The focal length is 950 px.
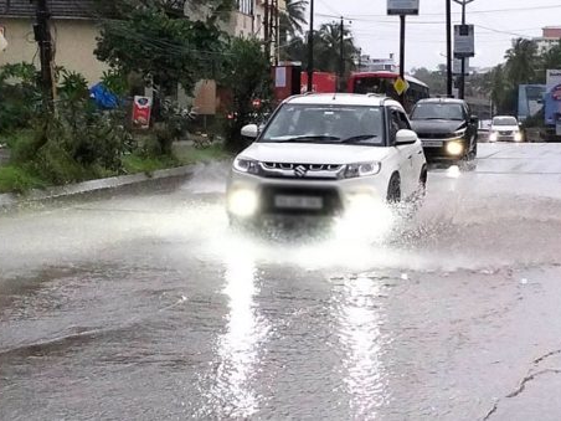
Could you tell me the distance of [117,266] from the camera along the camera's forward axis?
9.31 m

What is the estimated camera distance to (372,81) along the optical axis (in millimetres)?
43272

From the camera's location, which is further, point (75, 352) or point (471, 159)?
point (471, 159)

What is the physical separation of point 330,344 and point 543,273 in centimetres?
344

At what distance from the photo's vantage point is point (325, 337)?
6.61m

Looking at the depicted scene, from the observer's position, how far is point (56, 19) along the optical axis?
3670cm

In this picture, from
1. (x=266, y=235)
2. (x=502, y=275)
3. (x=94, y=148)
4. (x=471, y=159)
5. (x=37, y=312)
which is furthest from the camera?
(x=471, y=159)

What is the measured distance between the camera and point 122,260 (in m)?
9.64

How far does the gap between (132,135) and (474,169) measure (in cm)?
817

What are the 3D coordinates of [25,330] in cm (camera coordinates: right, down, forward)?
(-180, 85, 676)

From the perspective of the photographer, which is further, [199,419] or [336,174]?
[336,174]

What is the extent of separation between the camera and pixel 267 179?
34.0 feet

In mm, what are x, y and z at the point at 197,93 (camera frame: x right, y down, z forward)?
(-3968, -5613, 45852)

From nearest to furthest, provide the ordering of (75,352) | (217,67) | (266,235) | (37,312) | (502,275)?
(75,352), (37,312), (502,275), (266,235), (217,67)

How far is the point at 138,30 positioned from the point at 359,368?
95.1ft

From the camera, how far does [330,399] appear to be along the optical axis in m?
5.29

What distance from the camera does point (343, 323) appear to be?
7001 mm

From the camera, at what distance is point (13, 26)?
3098 centimetres

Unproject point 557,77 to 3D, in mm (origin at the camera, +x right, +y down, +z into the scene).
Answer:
(20737, -9931, 70495)

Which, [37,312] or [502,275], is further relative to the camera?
[502,275]

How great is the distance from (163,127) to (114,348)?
16142 mm

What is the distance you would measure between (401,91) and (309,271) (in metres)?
32.2

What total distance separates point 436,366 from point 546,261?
4.17 m
